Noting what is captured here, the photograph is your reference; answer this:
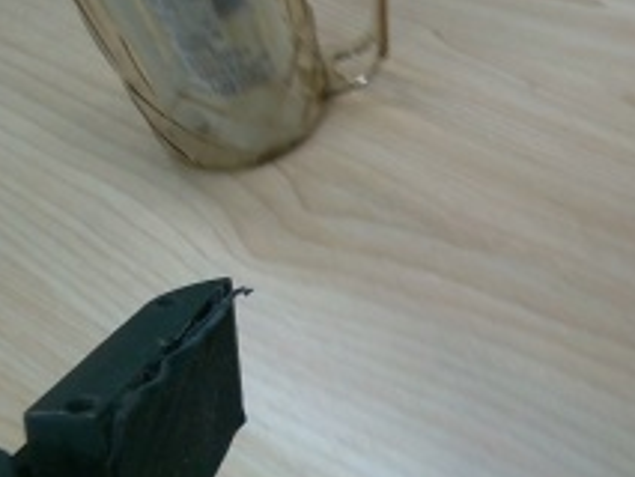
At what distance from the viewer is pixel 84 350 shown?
21.7 centimetres

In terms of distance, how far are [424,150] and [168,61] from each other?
92 mm

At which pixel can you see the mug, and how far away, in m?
[201, 49], 0.219 m

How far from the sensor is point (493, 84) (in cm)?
25.6

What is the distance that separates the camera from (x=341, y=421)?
0.591 ft

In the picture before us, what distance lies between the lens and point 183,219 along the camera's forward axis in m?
0.246

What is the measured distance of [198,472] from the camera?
0.086 m

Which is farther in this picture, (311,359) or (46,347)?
(46,347)

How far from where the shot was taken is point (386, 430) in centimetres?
17.5

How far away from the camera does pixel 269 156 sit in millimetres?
256

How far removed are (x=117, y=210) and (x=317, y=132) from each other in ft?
0.262

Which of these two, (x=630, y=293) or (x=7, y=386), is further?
(x=7, y=386)

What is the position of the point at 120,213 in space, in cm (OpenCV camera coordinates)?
(-7.1, -0.9, 25.6)

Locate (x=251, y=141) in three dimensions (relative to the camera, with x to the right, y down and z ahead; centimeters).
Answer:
(-2.3, -3.6, 25.0)

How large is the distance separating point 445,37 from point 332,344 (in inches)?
6.14

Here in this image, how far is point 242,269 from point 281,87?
0.226 feet

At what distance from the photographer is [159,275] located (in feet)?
0.759
